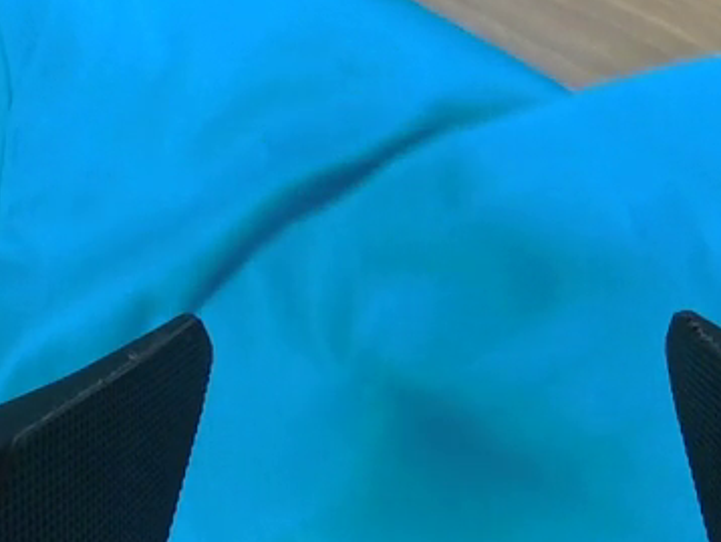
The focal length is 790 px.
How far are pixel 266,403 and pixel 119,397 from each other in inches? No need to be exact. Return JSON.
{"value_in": 5}
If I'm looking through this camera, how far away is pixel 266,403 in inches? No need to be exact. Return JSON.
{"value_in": 9}
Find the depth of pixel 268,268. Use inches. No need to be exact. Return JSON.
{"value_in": 10}
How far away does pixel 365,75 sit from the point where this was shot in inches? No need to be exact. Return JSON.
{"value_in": 10}
